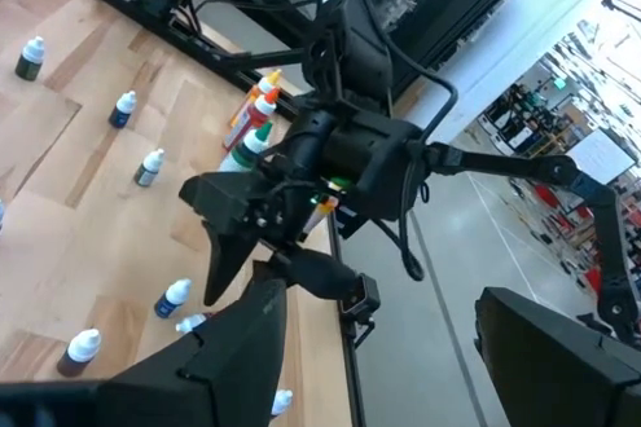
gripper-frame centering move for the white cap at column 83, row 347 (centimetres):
19 to the left, 12 down
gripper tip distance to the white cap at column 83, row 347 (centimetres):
26
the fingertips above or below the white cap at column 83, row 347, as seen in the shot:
above
